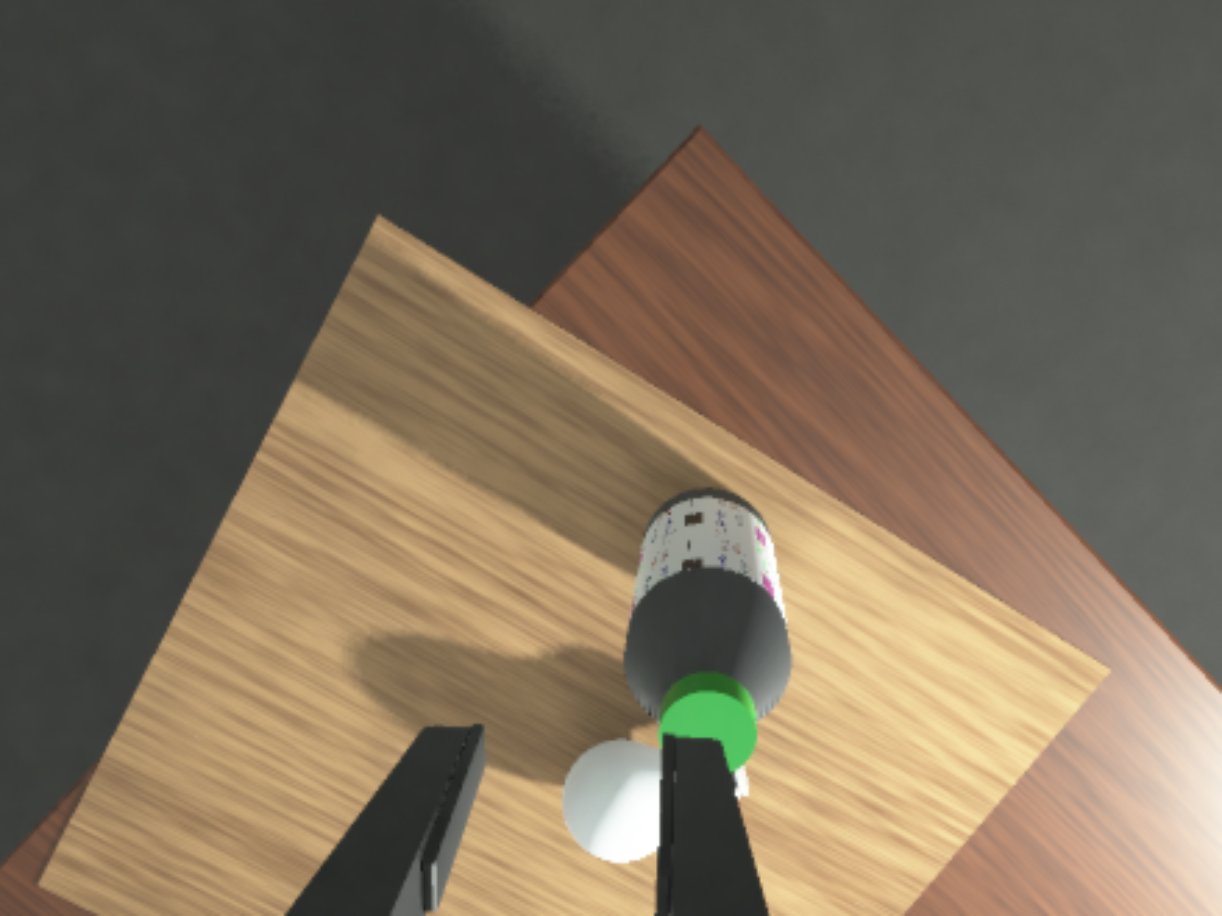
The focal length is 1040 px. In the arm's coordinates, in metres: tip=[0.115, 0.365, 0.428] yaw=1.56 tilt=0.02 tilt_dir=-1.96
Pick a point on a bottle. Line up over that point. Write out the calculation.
Bottle: at (708, 622)
Where the gripper would land: (669, 332)
Gap right in the image ≈ 0.021 m
Gap up in the image ≈ -0.075 m
Image right, in the arm's axes = (cos(yaw), sin(yaw)) = (cos(1.56), sin(1.56)) = (0.011, 1.000)
Image up, in the arm's axes = (-sin(yaw), cos(yaw)) = (-1.000, 0.011)
Move = gap right × image right + gap up × image up = 0.021 × (0.011, 1.000) + (-0.075) × (-1.000, 0.011) = (0.075, 0.020) m
Goal = tip + move = (0.115, 0.365) + (0.075, 0.020) = (0.190, 0.385) m
Distance to move = √(0.075² + 0.020²) = 0.078 m
Lined up to begin with (within 0.02 m)? 0.078 ≥ 0.02, so no
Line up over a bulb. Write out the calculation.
Bulb: at (619, 800)
Where the gripper would land: (669, 332)
Gap right in the image ≈ -0.012 m
Gap up in the image ≈ -0.198 m
Image right, in the arm's axes = (cos(yaw), sin(yaw)) = (cos(1.56), sin(1.56)) = (0.011, 1.000)
Image up, in the arm's axes = (-sin(yaw), cos(yaw)) = (-1.000, 0.011)
Move = gap right × image right + gap up × image up = -0.012 × (0.011, 1.000) + (-0.198) × (-1.000, 0.011) = (0.198, -0.014) m
Goal = tip + move = (0.115, 0.365) + (0.198, -0.014) = (0.313, 0.351) m
Distance to move = √(0.198² + (-0.014)²) = 0.198 m
Lined up to begin with (within 0.02 m)? 0.198 ≥ 0.02, so no
